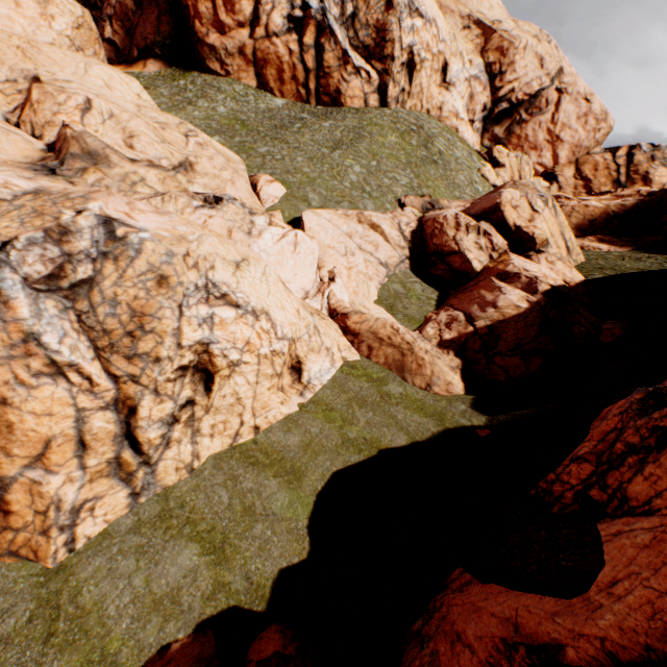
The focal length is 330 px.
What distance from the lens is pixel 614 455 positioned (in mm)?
8258

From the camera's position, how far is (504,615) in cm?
711

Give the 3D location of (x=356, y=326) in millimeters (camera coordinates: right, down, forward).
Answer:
(1234, -356, 17547)

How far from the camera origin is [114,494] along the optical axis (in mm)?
9914

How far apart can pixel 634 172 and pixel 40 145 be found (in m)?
75.6

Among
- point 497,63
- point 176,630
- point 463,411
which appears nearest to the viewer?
point 176,630

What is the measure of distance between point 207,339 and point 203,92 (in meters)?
38.7

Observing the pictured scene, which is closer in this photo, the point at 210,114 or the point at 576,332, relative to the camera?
the point at 576,332

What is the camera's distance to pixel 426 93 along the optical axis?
152ft

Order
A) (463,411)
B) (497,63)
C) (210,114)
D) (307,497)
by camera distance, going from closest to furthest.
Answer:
(307,497) < (463,411) < (210,114) < (497,63)

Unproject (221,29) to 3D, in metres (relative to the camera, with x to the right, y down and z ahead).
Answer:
(-12.74, -34.56, 37.94)

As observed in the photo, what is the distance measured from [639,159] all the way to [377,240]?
59365 millimetres

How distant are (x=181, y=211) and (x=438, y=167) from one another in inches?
1266

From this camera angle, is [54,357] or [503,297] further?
[503,297]

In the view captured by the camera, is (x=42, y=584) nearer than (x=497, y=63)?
Yes

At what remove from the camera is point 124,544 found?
959 centimetres

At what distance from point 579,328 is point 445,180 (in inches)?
992

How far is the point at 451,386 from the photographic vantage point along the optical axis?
1578cm

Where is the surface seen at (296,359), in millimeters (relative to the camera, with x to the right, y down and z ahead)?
(-1580, 1090, 14242)

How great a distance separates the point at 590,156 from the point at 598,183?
6.30m

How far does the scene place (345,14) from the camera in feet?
124

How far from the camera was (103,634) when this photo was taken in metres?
8.11

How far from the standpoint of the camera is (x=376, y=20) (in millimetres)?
38375
